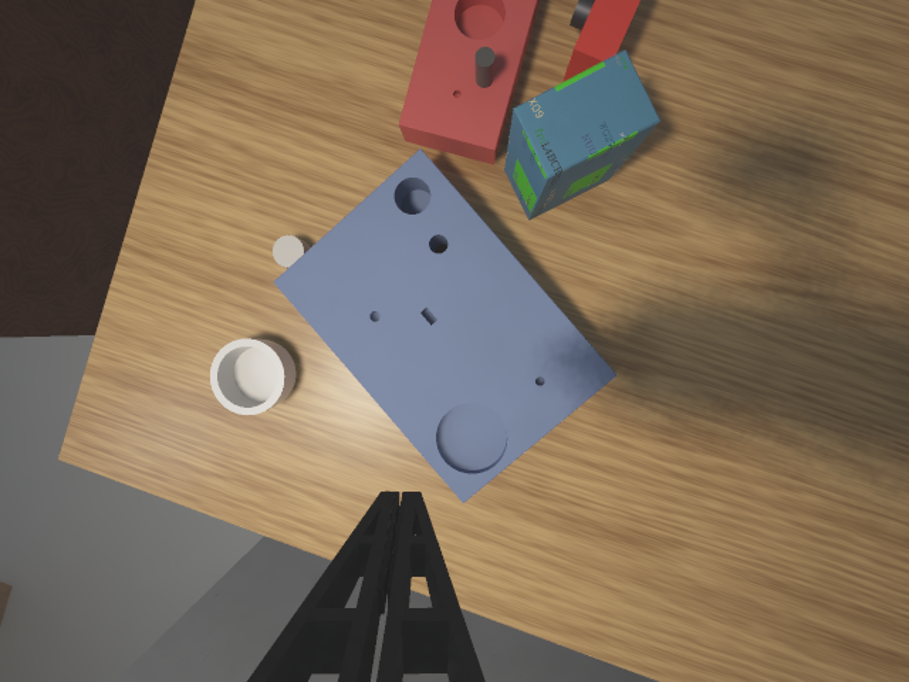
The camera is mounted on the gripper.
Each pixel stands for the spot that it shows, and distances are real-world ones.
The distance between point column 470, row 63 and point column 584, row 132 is 107 mm.
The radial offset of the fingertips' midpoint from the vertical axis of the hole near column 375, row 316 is 65 mm.
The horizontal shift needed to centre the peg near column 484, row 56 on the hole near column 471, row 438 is 214 mm.
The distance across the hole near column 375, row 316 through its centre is 6 mm.
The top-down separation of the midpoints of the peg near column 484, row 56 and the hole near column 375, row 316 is 156 mm.
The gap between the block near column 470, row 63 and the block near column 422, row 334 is 13 mm.
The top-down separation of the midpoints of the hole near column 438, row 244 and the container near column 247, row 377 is 147 mm.
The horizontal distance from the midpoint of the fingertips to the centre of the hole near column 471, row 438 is 28 mm.
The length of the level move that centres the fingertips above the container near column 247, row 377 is 130 mm.
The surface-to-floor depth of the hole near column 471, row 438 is 7 mm.
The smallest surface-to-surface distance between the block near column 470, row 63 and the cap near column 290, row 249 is 94 mm.
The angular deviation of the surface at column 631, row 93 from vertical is 90°.
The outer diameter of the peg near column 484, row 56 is 11 mm.
